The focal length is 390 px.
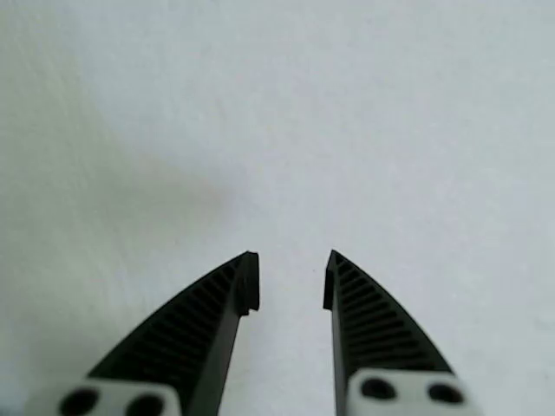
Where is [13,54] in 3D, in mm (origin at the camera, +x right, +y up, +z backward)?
(-117, 69, -174)

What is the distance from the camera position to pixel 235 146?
17.4cm

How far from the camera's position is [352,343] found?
0.091 m

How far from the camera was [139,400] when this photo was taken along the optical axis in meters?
0.070

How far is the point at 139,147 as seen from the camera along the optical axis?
6.99 inches

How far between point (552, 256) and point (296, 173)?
12.0cm

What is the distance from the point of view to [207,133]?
0.572 feet

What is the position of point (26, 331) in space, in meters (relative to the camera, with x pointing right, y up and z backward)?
(-0.127, -0.062, -0.198)

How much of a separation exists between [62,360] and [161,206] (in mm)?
97

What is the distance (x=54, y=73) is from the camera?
17.4 centimetres

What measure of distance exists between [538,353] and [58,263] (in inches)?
9.09

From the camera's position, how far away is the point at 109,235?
0.186 metres

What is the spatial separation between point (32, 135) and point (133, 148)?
1.85 inches

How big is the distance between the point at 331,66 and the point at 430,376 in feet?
0.423

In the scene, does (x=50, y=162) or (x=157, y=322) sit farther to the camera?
(x=50, y=162)

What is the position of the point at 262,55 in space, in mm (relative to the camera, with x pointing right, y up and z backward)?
(-6, 65, -167)

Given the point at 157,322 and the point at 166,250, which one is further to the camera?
the point at 166,250

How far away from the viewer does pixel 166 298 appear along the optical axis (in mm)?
190

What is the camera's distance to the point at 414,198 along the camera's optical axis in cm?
17.3

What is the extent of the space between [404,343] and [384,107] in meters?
0.109
